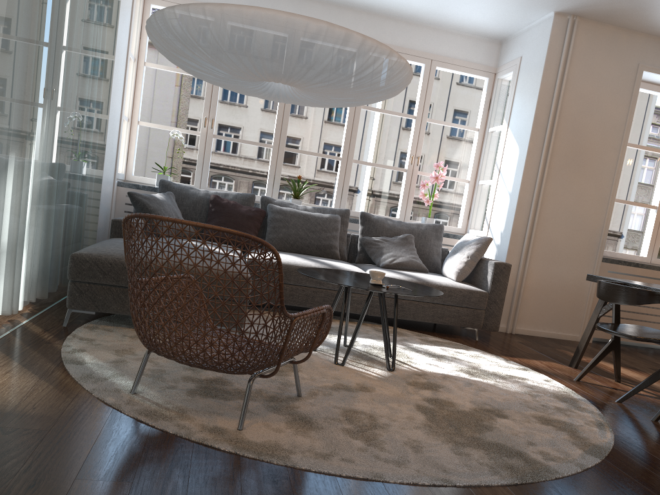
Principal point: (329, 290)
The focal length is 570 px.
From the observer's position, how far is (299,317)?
2057 mm

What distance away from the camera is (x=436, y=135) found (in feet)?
176

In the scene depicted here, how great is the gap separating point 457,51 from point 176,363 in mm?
4533

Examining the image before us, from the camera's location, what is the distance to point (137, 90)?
523 cm

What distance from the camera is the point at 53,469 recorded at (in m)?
1.58

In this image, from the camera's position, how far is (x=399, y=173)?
54.7 metres

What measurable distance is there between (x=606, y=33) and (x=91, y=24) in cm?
417

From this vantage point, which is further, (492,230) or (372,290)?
(492,230)

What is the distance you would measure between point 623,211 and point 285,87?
169 feet

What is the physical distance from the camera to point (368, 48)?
2653 millimetres

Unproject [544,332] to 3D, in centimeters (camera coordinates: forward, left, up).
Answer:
(529, -199, -39)

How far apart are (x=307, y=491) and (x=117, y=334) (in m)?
1.76

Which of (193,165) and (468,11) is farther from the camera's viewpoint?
(193,165)

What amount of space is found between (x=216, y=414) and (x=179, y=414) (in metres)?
0.14

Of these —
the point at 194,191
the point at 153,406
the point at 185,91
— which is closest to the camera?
the point at 153,406

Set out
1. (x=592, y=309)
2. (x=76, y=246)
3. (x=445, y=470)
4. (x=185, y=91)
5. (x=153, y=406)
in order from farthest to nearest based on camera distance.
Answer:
(x=185, y=91), (x=592, y=309), (x=76, y=246), (x=153, y=406), (x=445, y=470)

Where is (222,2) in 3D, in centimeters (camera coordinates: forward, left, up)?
(525, 99, 265)

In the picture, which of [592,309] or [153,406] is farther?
[592,309]

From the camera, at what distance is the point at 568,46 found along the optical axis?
16.1 ft

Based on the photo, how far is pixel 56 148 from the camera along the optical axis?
3.16 metres

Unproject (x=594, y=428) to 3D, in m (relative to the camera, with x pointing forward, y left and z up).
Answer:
(2.72, -1.26, -0.66)

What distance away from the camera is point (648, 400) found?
3467 millimetres

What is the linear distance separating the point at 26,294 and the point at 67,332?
301mm
